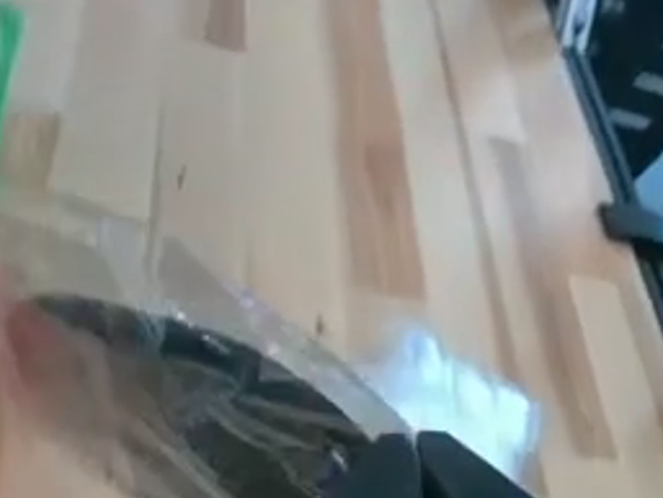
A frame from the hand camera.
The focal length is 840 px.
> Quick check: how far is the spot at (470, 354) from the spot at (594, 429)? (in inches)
My estimate is 2.7 in.
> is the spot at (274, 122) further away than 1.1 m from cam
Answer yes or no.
No
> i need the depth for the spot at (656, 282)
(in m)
Somewhere near 0.473 m.
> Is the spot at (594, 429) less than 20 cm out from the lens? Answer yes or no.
No
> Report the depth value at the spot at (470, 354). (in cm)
Around 38.7 cm.
